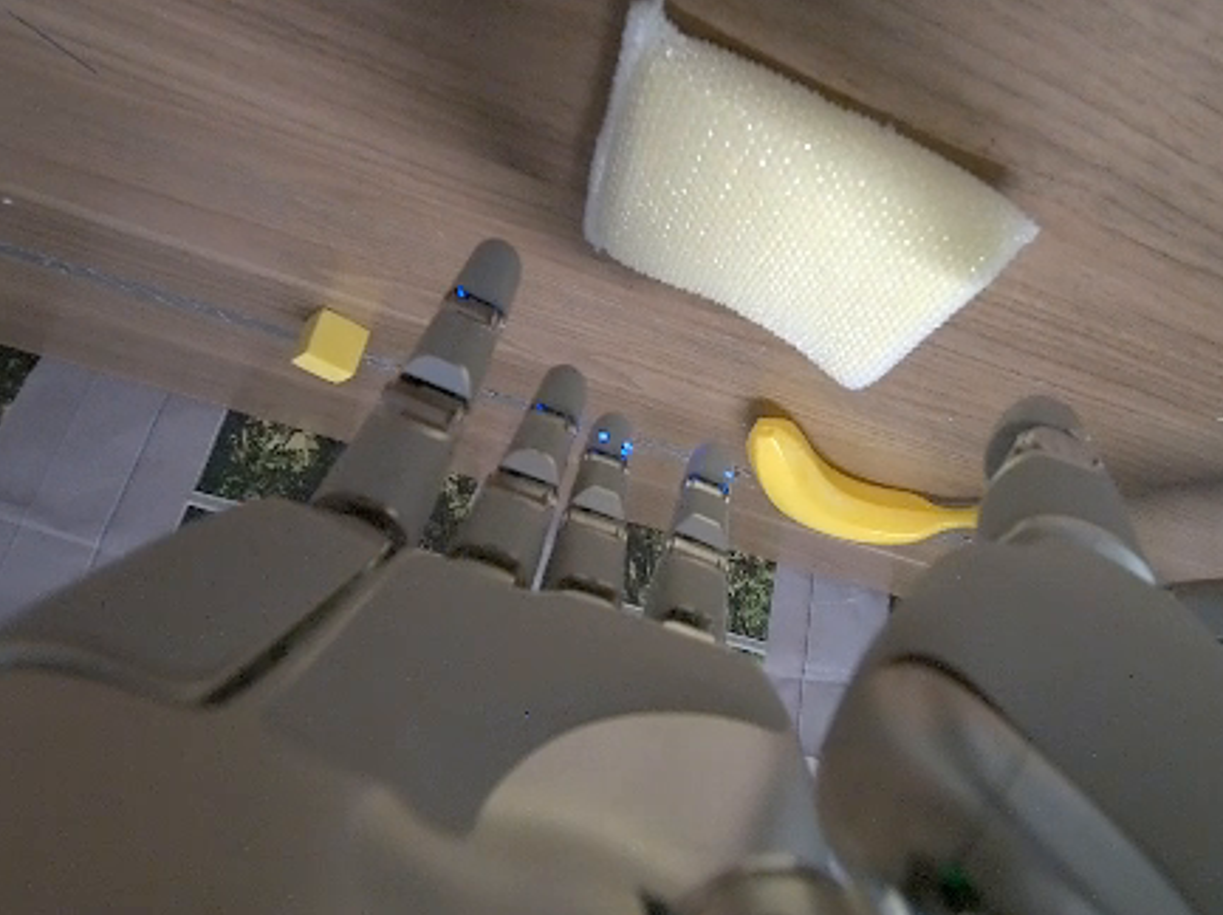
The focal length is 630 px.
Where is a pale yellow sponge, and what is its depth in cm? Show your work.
Position in the image: (795, 224)
Endpoints: (608, 110), (955, 311)
Size in the image = sqrt((955 - 608)**2 + (311 - 110)**2) = 401 px
Actual size ~ 10.2 cm
Depth = focal length * actual size / size in the image = 630 * 10.2 / 401 = 16.0 cm
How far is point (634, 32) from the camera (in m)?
0.13
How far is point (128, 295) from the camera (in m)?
0.37
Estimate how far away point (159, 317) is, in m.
0.39
